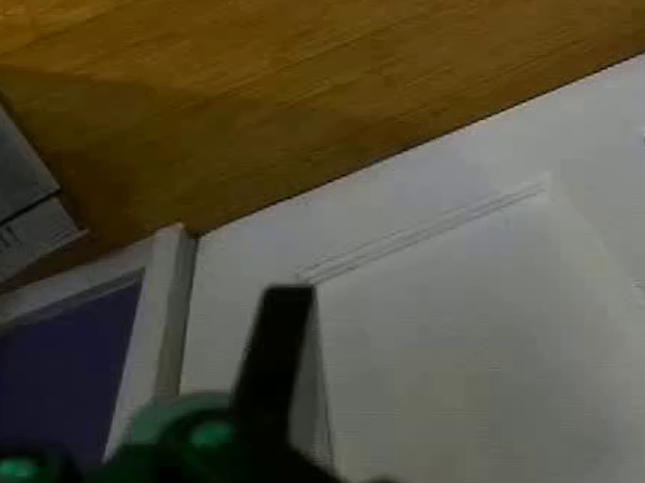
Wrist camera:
<question>Which of the spot at (42, 172) or the spot at (579, 440) is the shorter distance from the camera?</question>
<answer>spot at (579, 440)</answer>
<question>Which of the spot at (564, 393) or the spot at (297, 162) is the shorter distance from the camera?</question>
<answer>spot at (564, 393)</answer>
<question>Which of the spot at (362, 265) or the spot at (313, 55) is the shorter distance from the camera?</question>
<answer>spot at (362, 265)</answer>
<question>So how far away from us is the spot at (88, 98) in this picture? (Unit: centimetres)</question>
<answer>125</answer>
<question>How far are the spot at (564, 393) and the spot at (362, 265) from each other? (Unit: centimetres)</question>
<answer>35</answer>
